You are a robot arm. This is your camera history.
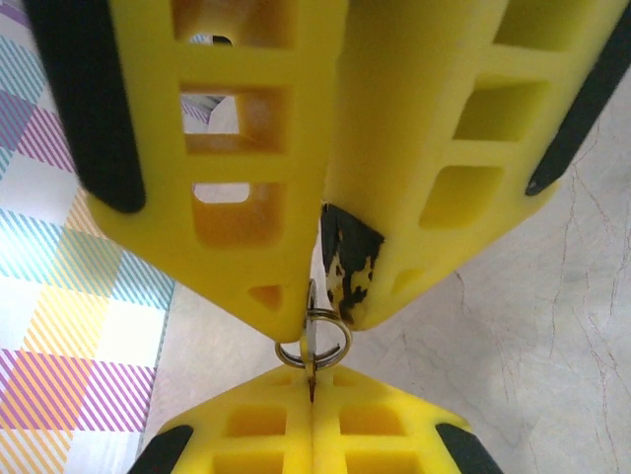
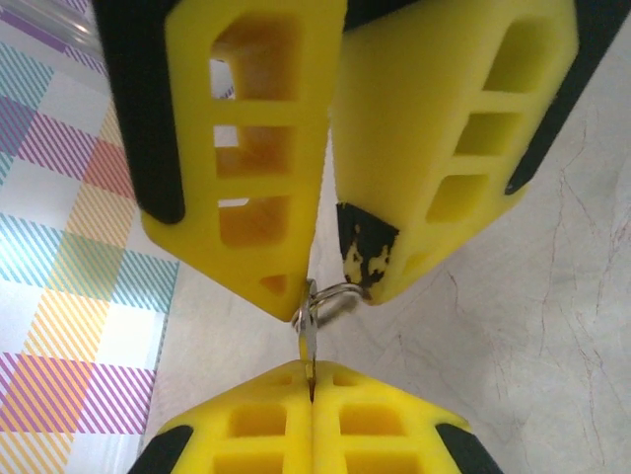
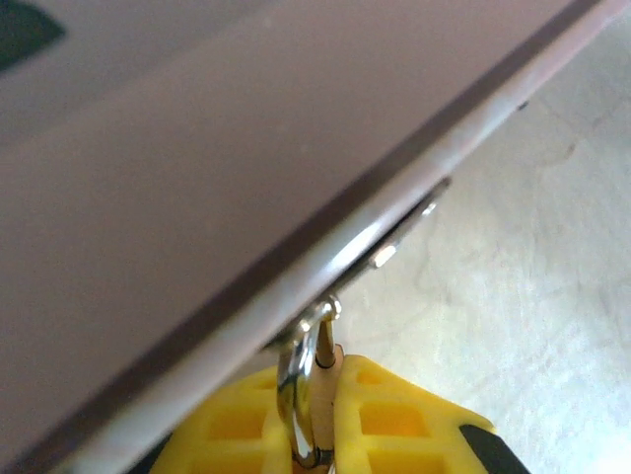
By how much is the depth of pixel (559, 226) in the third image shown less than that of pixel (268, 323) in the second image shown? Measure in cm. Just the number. 23.5
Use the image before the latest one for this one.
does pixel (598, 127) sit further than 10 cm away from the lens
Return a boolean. true
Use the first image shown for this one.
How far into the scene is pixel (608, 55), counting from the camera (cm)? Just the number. 4.6
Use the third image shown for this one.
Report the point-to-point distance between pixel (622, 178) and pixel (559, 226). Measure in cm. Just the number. 4.7
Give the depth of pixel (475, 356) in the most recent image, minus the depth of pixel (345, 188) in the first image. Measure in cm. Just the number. 6.7
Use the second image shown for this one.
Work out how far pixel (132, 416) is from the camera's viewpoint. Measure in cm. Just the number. 54.7
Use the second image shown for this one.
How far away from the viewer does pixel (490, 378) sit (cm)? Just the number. 21.4
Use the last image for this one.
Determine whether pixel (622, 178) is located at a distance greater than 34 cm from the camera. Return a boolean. false
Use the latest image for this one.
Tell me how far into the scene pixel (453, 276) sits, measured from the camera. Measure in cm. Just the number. 13.6
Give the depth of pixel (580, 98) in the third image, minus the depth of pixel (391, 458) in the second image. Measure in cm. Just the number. 11.0
